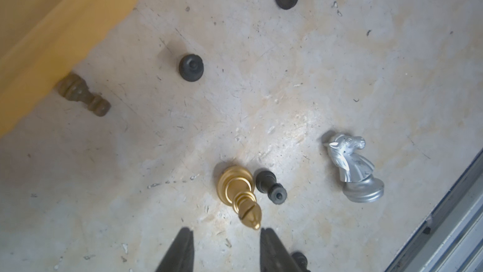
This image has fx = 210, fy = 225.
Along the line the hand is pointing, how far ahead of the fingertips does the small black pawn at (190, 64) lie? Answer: 7.6 cm
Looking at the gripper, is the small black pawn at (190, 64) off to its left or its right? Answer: left
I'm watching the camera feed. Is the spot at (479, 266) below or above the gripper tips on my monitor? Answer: below
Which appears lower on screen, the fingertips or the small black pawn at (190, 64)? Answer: the fingertips
